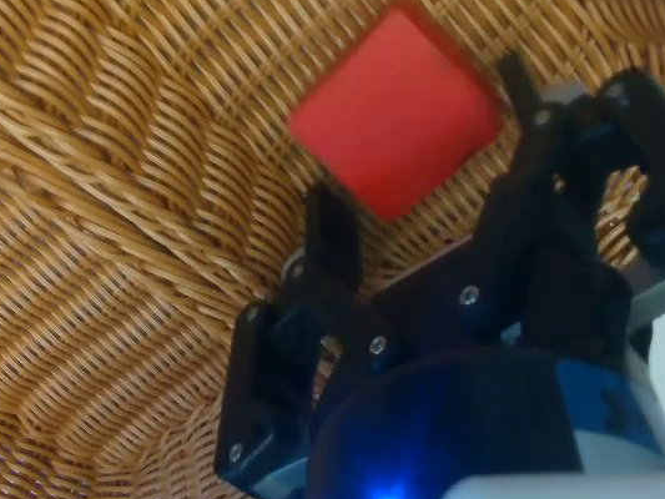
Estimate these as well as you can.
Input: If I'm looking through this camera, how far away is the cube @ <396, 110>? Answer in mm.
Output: About 244 millimetres from the camera.
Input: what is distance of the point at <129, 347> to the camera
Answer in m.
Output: About 0.371 metres from the camera.
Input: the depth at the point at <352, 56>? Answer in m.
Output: Roughly 0.239 metres from the viewpoint.
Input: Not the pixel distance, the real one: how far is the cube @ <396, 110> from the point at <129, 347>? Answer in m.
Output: Straight line: 0.197 metres.
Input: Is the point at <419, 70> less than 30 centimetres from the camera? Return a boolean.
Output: True
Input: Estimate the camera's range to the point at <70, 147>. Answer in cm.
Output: 25.4 centimetres or so.
